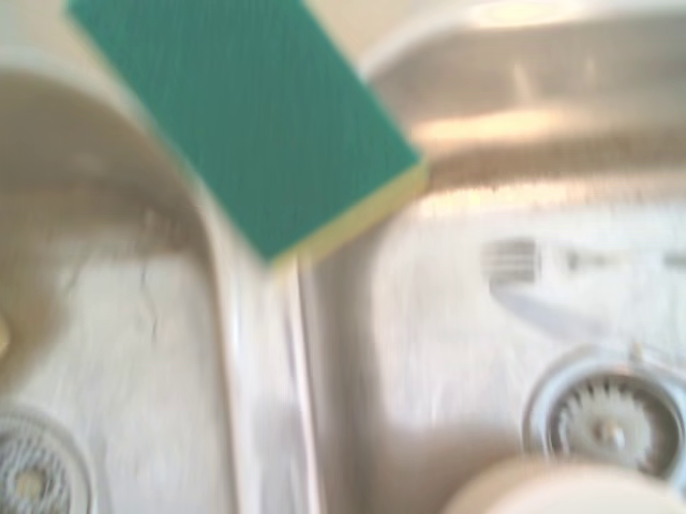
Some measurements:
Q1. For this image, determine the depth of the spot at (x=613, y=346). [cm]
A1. Approximately 41.2 cm.

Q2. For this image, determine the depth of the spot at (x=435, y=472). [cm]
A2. Approximately 40.6 cm.

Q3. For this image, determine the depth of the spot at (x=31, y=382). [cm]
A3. Approximately 40.1 cm.

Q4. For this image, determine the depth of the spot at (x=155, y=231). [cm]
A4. Approximately 40.4 cm.

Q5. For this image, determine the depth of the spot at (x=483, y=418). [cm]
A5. Approximately 40.8 cm.

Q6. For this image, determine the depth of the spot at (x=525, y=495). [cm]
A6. Approximately 31.6 cm.

